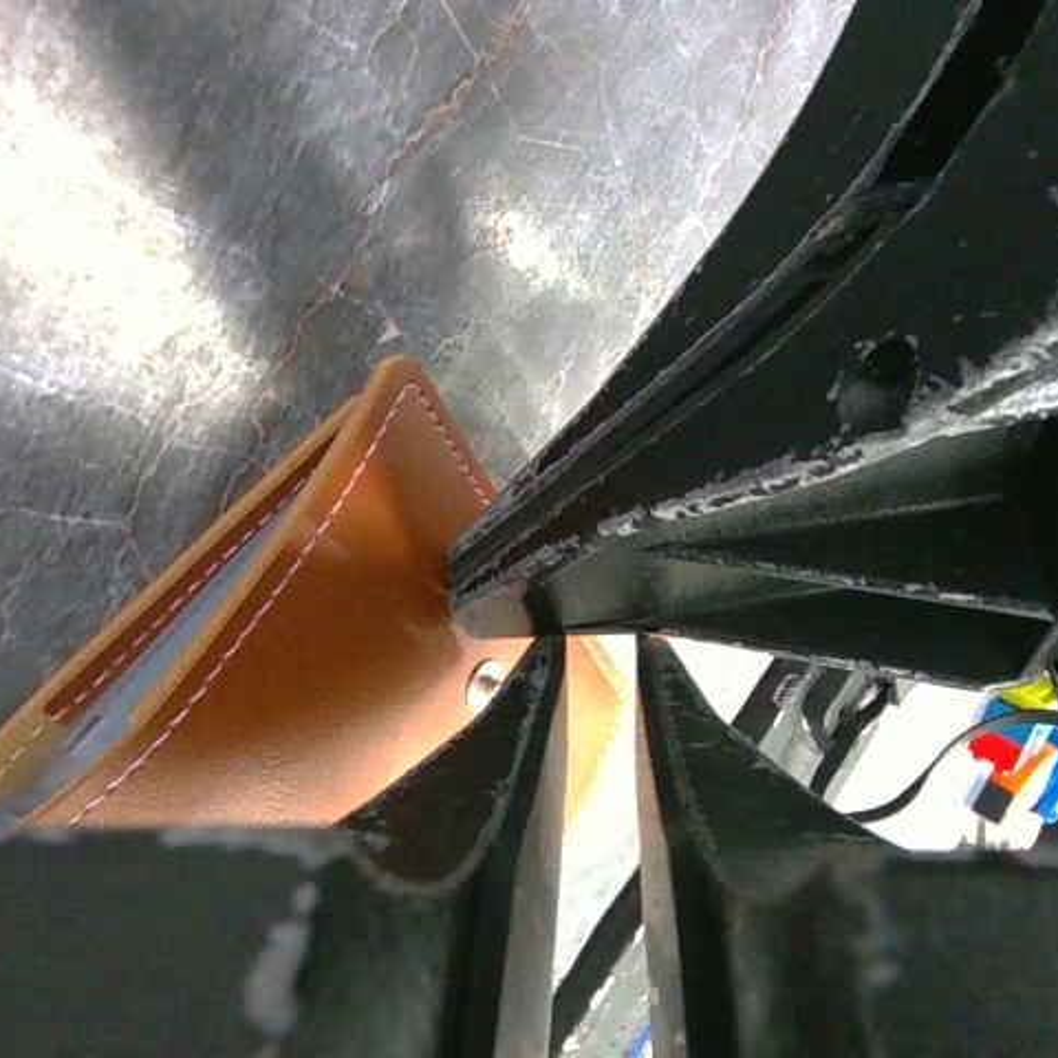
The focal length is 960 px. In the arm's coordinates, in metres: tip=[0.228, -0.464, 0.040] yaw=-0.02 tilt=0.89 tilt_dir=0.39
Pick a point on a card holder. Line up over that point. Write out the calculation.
Card holder: pixel (303, 640)
Where the gripper would land: (472, 579)
Error right in the picture ≈ -0.040 m
Error up in the picture ≈ 0.020 m (measured in the arm's xy plane; from this camera angle, the point appears below the landing spot)
Picture right, in the arm's axes = (cos(yaw), sin(yaw)) = (cos(-0.02), sin(-0.02)) = (1.000, -0.020)
Picture up, in the arm's axes = (-sin(yaw), cos(yaw)) = (0.020, 1.000)
Move = error right × picture right + error up × picture up = -0.040 × (1.000, -0.020) + 0.020 × (0.020, 1.000) = (-0.040, 0.021) m
Target = tip + move = (0.228, -0.464) + (-0.040, 0.021) = (0.188, -0.443) m
Length of the move = √((-0.040)² + 0.021²) = 0.045 m
Lined up to begin with (within 0.02 m)? 0.045 ≥ 0.02, so no
